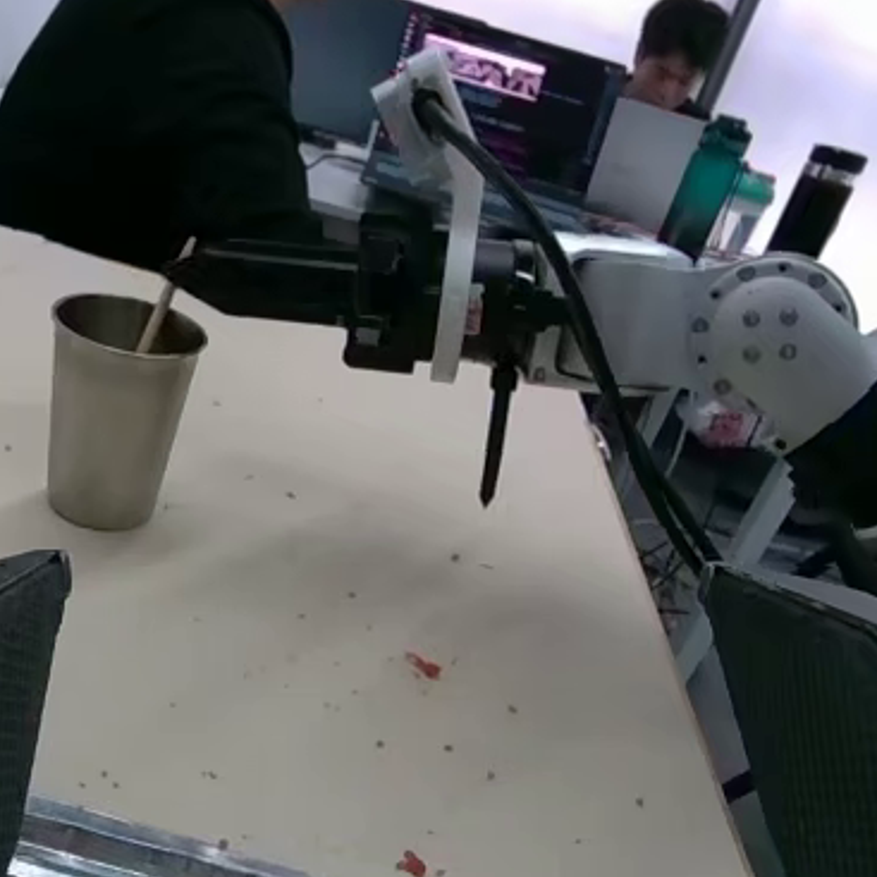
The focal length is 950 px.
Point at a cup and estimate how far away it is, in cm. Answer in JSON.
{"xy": [118, 397], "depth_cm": 36.0}
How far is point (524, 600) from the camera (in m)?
0.405
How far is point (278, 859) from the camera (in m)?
0.262
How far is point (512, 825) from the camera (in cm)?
29.5
